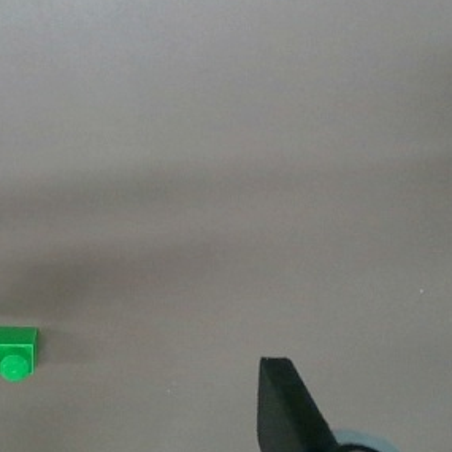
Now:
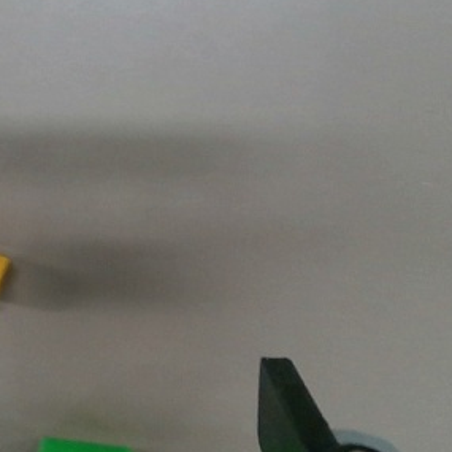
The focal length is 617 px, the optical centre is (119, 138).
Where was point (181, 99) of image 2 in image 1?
[38, 78]
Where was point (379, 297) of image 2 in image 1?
[193, 200]
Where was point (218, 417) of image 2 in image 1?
[94, 298]
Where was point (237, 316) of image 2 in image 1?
[97, 224]
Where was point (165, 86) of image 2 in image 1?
[27, 71]
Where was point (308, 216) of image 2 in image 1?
[135, 149]
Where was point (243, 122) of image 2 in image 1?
[82, 90]
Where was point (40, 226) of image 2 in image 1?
out of view
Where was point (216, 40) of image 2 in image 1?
[56, 37]
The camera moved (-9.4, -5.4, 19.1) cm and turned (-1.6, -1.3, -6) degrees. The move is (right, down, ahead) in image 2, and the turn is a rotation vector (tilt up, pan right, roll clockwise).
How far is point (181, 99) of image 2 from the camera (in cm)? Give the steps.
In image 1: (38, 78)
Lens distortion: small
With the camera's turn undone = (38, 78) rotated by (1.6, 1.3, 6) degrees = (60, 53)
Disparity in x = 60 - 181 = -121 px
Pixels from centre = 60 - 119 = -59 px
Depth = (focal length × move right - pixels from centre × move ahead) / disparity = (617 × (-9.4) - (-59) × 19.1) / (-121) = (-5799.8 - (-1126.9)) / (-121) = -4672.9 / (-121) = 38.6 cm
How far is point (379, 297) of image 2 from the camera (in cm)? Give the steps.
In image 1: (193, 200)
Lens distortion: small
With the camera's turn undone = (193, 200) rotated by (1.6, 1.3, 6) degrees = (201, 191)
Disparity in x = 201 - 379 = -178 px
Pixels from centre = 201 - 119 = 82 px
Depth = (focal length × move right - pixels from centre × move ahead) / disparity = (617 × (-9.4) - 82 × 19.1) / (-178) = (-5799.8 - 1566.2) / (-178) = -7366 / (-178) = 41.4 cm
